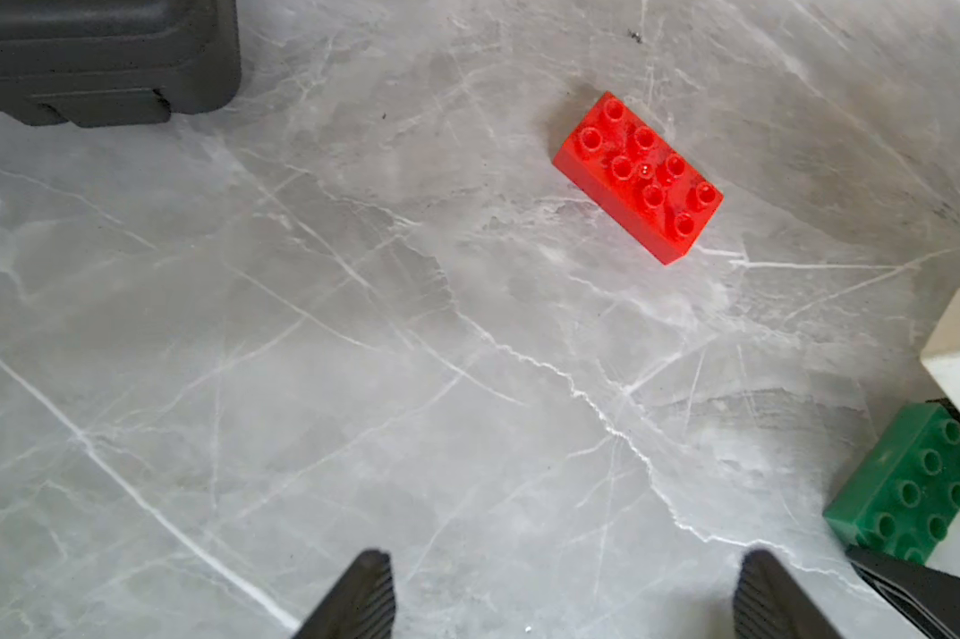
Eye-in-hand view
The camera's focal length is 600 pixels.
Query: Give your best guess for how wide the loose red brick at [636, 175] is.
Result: 1.4 in
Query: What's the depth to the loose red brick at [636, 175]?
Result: 9.4 in
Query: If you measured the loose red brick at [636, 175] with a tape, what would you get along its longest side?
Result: 2.4 in
